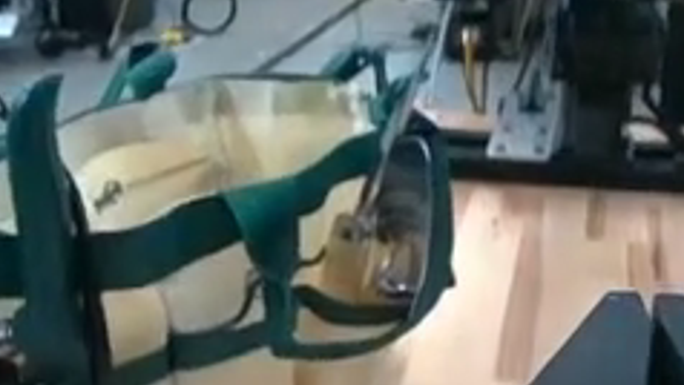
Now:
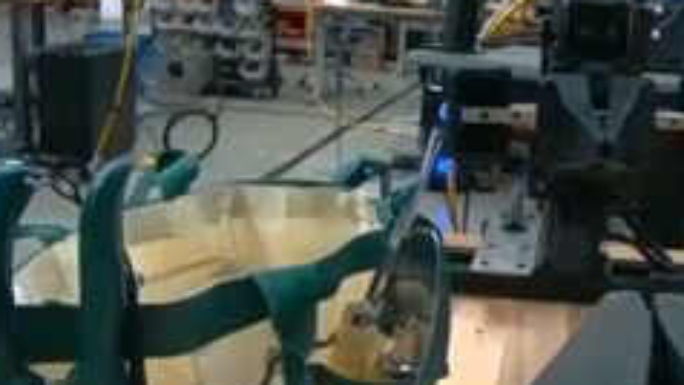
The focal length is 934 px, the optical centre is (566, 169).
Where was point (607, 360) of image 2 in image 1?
on the gripper
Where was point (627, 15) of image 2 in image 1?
moved
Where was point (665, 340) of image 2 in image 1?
on the gripper
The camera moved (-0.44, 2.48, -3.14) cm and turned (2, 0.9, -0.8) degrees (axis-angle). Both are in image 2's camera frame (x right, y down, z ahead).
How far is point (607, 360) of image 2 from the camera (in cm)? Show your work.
Match in image 1: it moves with the camera, so can't triangulate
Depth ≈ 8.5 cm
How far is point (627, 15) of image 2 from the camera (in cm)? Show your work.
Match in image 1: it moved, so can't triangulate
Depth ≈ 56.5 cm
